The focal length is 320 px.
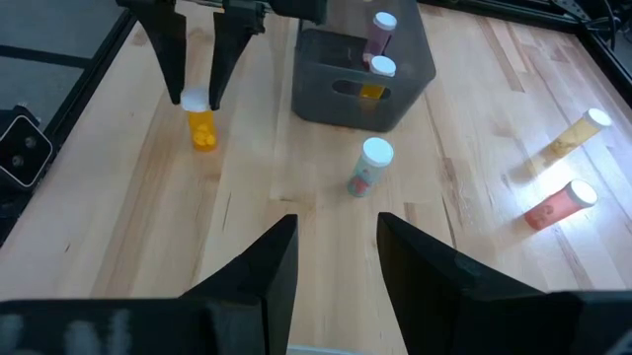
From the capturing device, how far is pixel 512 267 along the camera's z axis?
29.7 cm

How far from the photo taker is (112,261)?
23.6 cm

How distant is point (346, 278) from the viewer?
0.262 m

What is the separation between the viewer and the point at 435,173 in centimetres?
34.5

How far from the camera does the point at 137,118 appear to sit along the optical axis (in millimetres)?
311

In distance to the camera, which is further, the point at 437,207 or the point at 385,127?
the point at 385,127

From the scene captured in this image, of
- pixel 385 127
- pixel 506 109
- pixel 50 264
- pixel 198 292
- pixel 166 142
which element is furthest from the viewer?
pixel 506 109

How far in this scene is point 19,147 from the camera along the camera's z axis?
9.18 inches

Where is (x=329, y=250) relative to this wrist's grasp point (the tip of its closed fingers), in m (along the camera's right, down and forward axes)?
(0.002, 0.046, 0.164)

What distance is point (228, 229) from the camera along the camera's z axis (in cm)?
26.7

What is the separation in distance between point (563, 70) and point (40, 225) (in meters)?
0.706

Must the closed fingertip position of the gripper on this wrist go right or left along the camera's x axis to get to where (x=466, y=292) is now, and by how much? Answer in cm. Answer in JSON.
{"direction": "right", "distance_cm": 1.8}

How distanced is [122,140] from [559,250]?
1.429ft

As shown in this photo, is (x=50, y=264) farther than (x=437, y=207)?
No

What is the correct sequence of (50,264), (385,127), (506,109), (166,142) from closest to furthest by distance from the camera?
(50,264) < (166,142) < (385,127) < (506,109)

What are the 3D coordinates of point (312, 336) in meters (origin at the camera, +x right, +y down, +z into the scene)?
(-0.002, 0.118, 0.233)

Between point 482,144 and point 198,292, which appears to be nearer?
point 198,292

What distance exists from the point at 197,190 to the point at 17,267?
5.14 inches

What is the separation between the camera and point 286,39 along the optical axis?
0.428m

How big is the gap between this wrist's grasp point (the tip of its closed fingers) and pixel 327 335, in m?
0.161

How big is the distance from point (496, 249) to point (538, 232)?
0.200 feet

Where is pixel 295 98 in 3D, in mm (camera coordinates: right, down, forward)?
(-20, -80, 333)

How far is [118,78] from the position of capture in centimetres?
33.6

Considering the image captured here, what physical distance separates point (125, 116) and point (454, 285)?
1.099 feet

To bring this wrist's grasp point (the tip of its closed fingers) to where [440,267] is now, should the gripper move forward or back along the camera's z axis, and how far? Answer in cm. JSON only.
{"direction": "back", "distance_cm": 4.1}

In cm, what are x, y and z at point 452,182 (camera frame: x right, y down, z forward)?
(14.7, 0.8, 34.2)

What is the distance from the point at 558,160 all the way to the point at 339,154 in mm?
283
